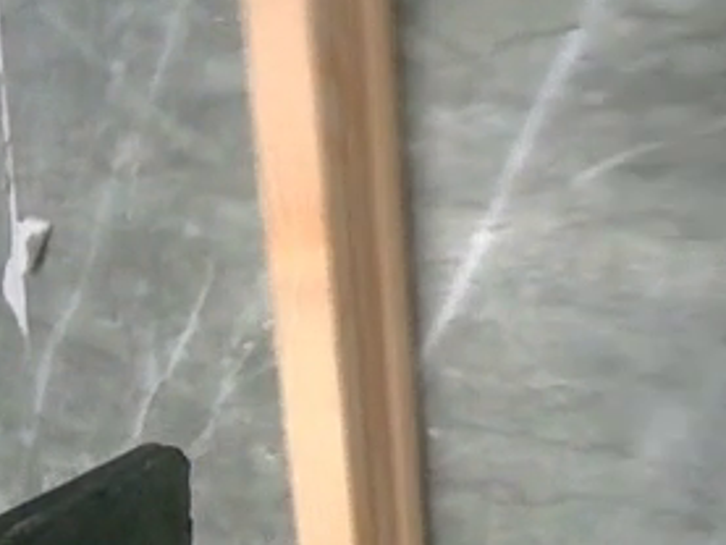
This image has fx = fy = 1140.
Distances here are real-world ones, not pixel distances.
**I'd like to know the distance between point <567, 153> and point <625, 237>.**
1.9 cm

**What's the distance from my viewpoint to point <625, 237>?**
21.1 cm

**Please tell me the depth of point <297, 465> as seen from the camera.**
24.1 cm

**Distance, point <297, 465> to point <370, 349>?**
2.9 cm

**Where along the depth axis is point <310, 514>, counting from the camera?**
24.3 cm

**Point <370, 349> or point <570, 17>: which one is farther away from the camera?**
point <370, 349>

